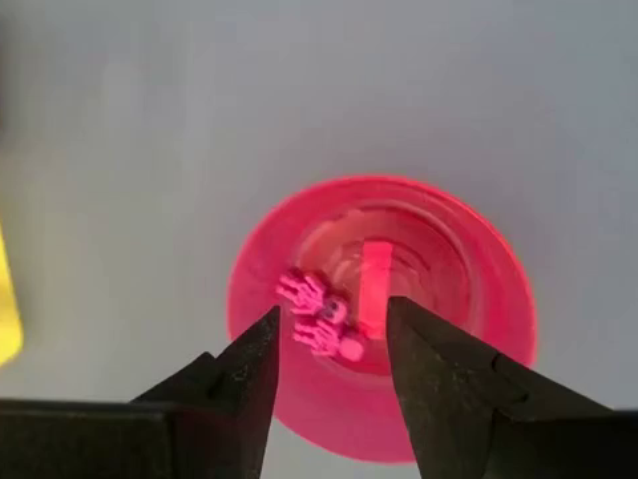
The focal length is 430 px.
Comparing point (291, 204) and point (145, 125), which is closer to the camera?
point (291, 204)

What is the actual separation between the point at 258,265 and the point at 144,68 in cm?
12.1

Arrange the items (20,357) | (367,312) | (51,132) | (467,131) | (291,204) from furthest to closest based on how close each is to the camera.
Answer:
1. (20,357)
2. (51,132)
3. (367,312)
4. (467,131)
5. (291,204)

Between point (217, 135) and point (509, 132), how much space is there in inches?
5.27

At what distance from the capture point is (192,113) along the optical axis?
0.214 metres

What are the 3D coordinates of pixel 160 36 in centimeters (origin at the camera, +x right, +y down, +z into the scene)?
(-8.0, -10.1, 20.9)

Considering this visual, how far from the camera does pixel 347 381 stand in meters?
0.215

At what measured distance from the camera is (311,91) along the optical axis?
0.200 m

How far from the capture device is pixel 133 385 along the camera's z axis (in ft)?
0.845

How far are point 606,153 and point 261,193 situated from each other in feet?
0.489

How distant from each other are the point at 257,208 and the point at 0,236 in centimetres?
17.3

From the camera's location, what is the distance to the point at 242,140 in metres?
0.211

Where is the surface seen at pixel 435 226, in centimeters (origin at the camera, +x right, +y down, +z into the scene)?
(5.1, -0.6, 19.7)

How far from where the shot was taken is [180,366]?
247 millimetres

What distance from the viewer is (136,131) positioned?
0.222 metres

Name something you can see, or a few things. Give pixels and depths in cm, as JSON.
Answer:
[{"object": "round pink bowl", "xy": [479, 285], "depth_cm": 19.5}]

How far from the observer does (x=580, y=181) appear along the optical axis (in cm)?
18.6

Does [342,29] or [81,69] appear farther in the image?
[81,69]
